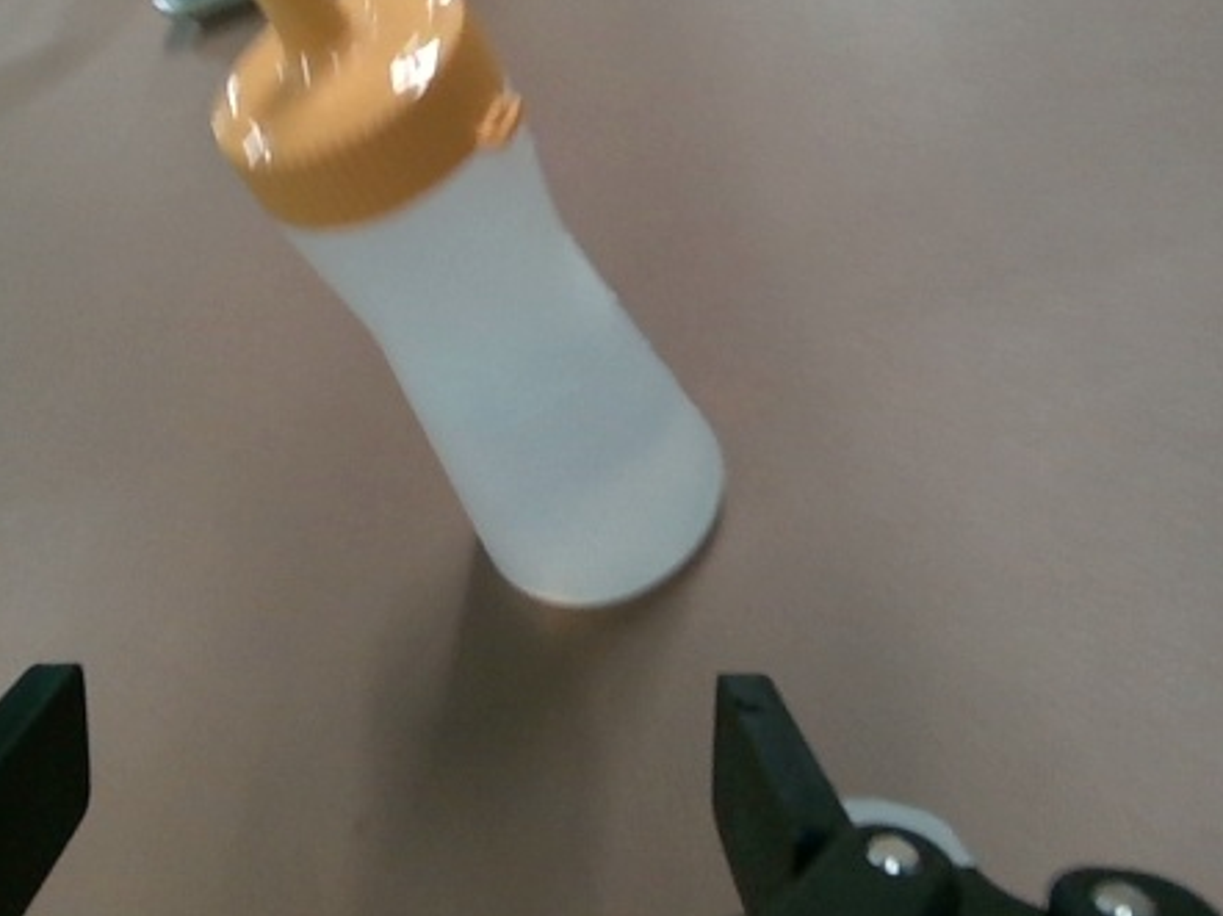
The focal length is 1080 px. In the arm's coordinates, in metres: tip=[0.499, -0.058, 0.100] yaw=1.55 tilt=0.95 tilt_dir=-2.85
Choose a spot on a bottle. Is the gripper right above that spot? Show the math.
Bottle: at (372, 120)
Spot straight below the gripper: (620, 874)
Gap right in the picture ≈ 0.015 m, after correcting for the viewing angle (in raw pixels, the point is left of the landing spot)
Gap up in the picture ≈ 0.074 m
Picture right, in the arm's axes = (cos(yaw), sin(yaw)) = (cos(1.55), sin(1.55)) = (0.021, 1.000)
Picture up, in the arm's axes = (-sin(yaw), cos(yaw)) = (-1.000, 0.021)
Move = gap right · picture right + gap up · picture up = 0.015 · (0.021, 1.000) + 0.074 · (-1.000, 0.021) = (-0.074, 0.017) m
New position = tip + move = (0.499, -0.058) + (-0.074, 0.017) = (0.425, -0.041) m
Length of the move = √((-0.074)² + 0.017²) = 0.076 m
Lined up (within 0.02 m)? 0.076 ≥ 0.02, so no
